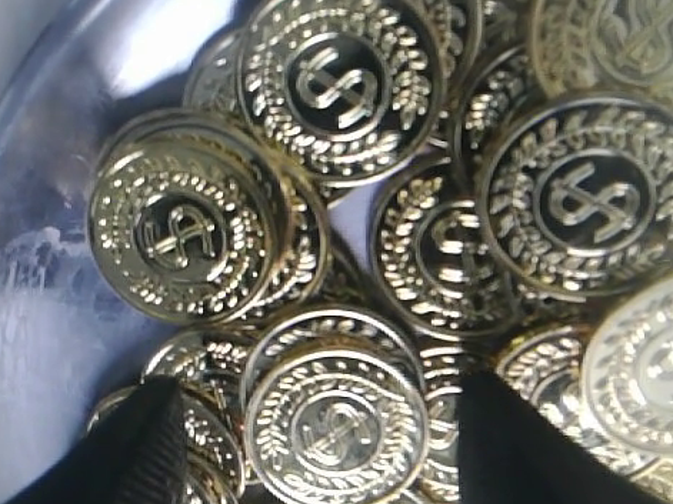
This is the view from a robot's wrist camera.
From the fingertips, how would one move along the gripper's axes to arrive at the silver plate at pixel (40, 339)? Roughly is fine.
5 centimeters left, 1 centimeter up and 2 centimeters forward
